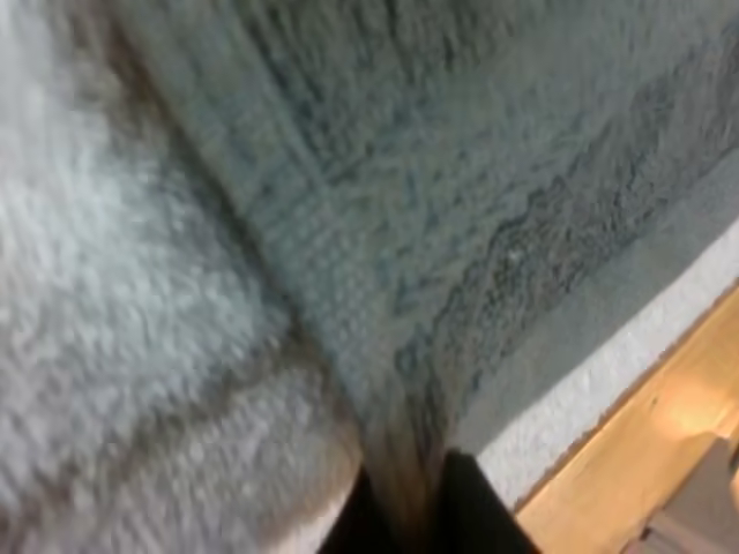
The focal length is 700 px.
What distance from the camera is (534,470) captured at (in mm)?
171
